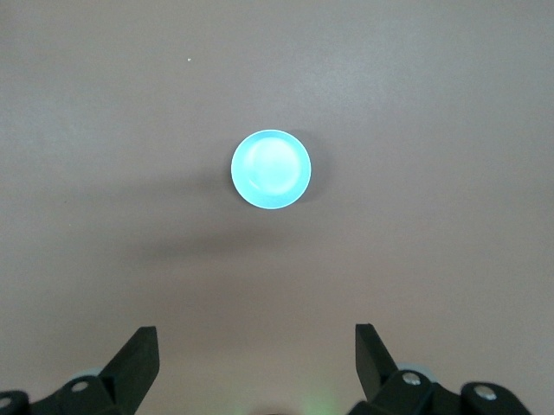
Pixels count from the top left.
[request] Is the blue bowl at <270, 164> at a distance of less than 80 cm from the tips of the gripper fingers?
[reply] Yes
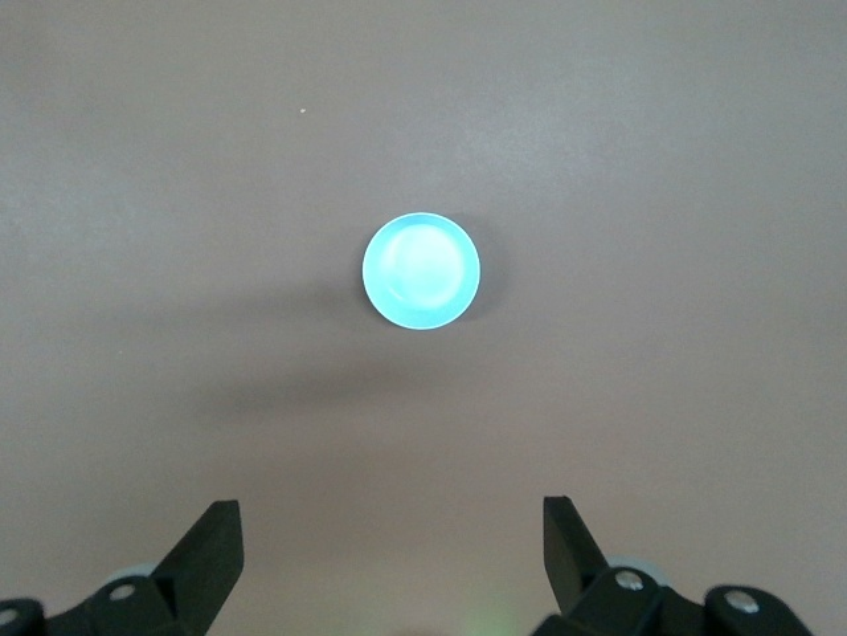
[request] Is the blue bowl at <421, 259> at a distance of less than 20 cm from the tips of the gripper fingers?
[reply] No
